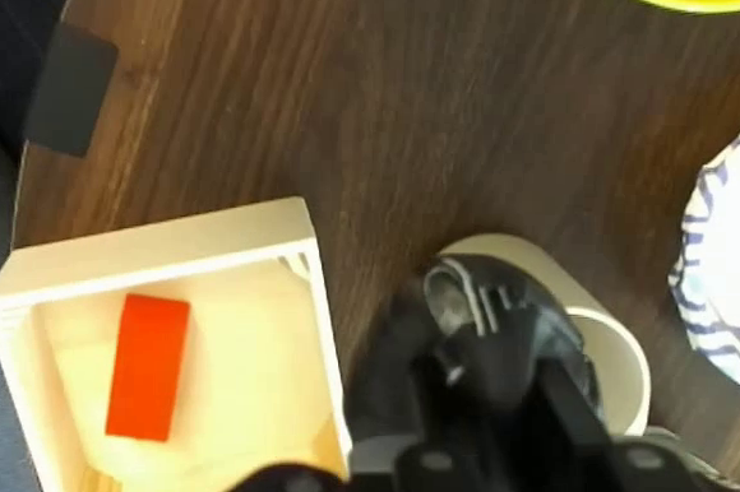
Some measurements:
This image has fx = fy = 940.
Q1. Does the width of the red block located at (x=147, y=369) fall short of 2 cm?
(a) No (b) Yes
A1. (a) No

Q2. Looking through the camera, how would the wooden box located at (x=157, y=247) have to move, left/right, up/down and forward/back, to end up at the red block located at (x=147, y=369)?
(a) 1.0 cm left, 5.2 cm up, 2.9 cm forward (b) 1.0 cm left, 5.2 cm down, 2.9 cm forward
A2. (b) 1.0 cm left, 5.2 cm down, 2.9 cm forward

